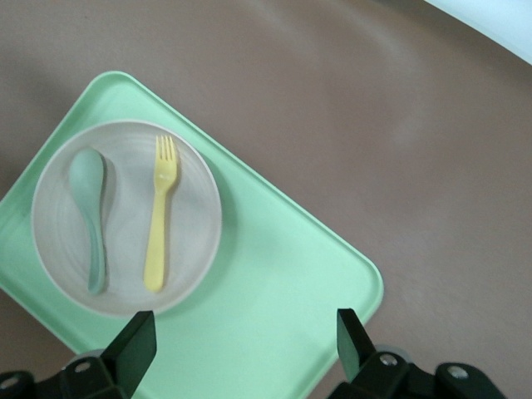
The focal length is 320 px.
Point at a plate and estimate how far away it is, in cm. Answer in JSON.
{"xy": [125, 143], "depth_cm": 33.2}
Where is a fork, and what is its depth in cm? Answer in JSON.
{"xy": [167, 168], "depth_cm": 32.6}
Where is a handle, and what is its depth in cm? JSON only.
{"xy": [154, 268], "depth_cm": 33.0}
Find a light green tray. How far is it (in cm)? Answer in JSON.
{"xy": [252, 334], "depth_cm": 32.7}
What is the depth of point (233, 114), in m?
0.339
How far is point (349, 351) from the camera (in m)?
0.129
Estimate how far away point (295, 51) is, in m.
0.338
